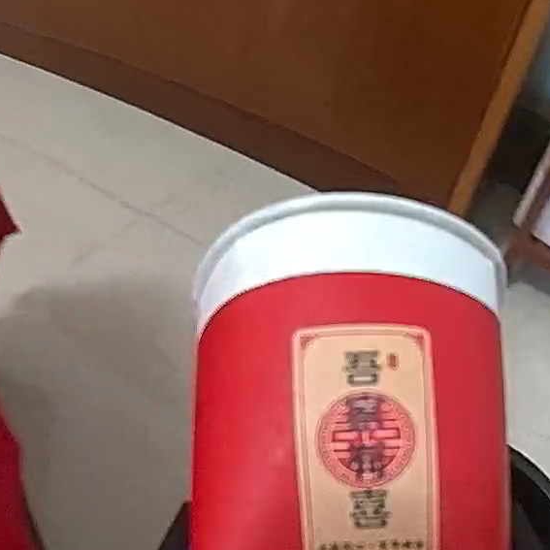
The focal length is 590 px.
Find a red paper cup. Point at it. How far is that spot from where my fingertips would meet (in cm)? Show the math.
Where the fingertips would meet: pixel (343, 519), depth: about 13.1 cm
Red paper cup: pixel (348, 502), depth: about 8.3 cm
Ahead = object depth - fingertip depth = 8.3 - 13.1 = -4.8 cm
Right of the fingertips: about 0.1 cm
Down from the fingertips: about -1.5 cm
Distance = sqrt(ahead^2 + right^2 + down^2) = sqrt((-4.8)^2 + 0.1^2 + (-1.5)^2) = 5.0 cm
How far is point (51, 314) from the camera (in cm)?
75.5
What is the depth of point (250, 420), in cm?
9.0
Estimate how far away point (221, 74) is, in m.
1.006
